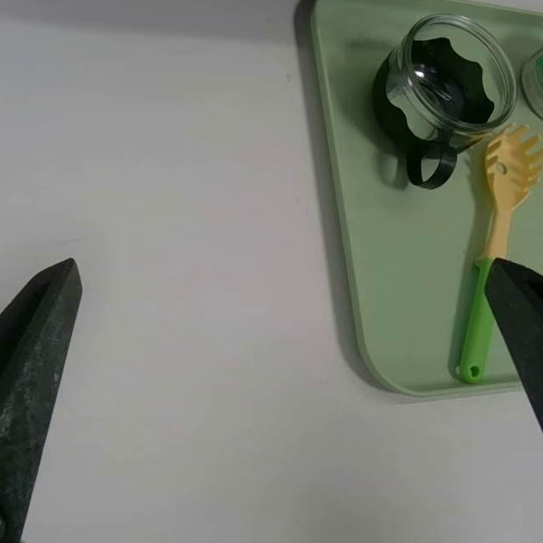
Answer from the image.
the cup at (425, 122) width, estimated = 3.4 in
the tray at (413, 228) depth from viewpoint = 13.1 in
the cup at (425, 122) depth estimate = 12.1 in
